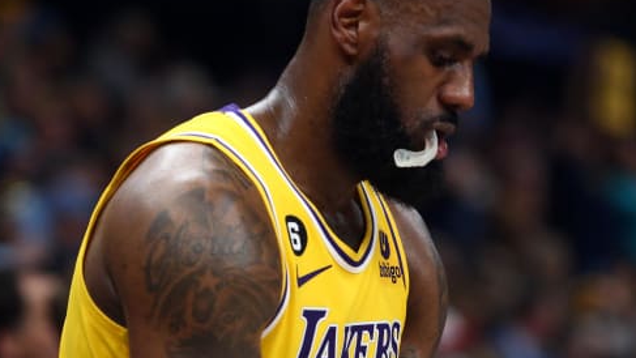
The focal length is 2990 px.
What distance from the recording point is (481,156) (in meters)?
23.2

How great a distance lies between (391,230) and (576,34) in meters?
23.8

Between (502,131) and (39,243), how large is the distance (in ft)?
34.7

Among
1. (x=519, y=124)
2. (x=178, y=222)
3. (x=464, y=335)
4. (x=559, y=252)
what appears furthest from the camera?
(x=519, y=124)

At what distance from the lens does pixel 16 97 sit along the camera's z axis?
16.7m

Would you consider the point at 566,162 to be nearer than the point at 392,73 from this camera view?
No

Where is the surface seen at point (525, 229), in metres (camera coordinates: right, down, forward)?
(1.46, 0.35, 21.03)

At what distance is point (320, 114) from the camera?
18.6 feet

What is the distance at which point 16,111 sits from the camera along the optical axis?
16691 millimetres

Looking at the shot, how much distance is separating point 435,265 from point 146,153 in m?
1.25

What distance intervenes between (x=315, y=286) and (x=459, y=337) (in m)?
9.86

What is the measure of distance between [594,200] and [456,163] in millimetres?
1970

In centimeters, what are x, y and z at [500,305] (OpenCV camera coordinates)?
(108, 75, 1769)

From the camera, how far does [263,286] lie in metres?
5.02

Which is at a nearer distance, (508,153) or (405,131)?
(405,131)

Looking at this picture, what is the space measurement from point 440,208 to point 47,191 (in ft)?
18.2

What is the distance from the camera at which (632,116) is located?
2932 cm

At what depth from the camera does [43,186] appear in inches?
618

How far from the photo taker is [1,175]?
15.4 metres

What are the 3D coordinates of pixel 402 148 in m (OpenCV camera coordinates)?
(0.16, -0.06, 5.55)

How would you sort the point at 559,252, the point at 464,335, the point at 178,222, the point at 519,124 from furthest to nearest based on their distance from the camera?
the point at 519,124
the point at 559,252
the point at 464,335
the point at 178,222

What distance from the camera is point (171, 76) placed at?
63.4 ft

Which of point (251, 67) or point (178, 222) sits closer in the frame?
point (178, 222)
